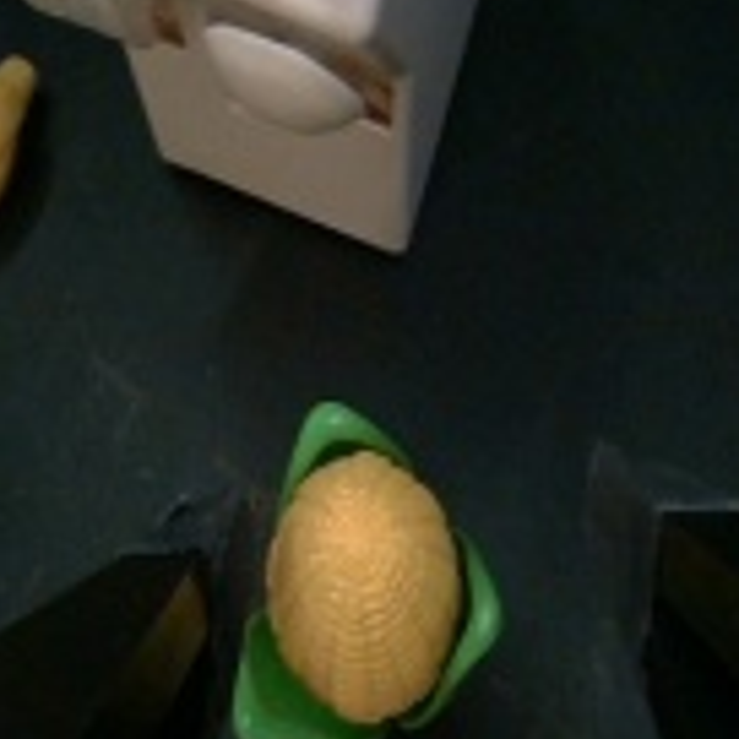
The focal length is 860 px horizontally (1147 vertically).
Depth estimate for the spot at (388, 236), please. (in mm) Answer in JSON.
Answer: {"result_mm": 233}
I want to know how far the spot at (399, 328) is from the camera. (in mm) Answer in JSON.
Answer: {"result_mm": 237}
Less than 90 mm between the lens and the corn located at (366, 589)? Answer in JSON.
Answer: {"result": false}
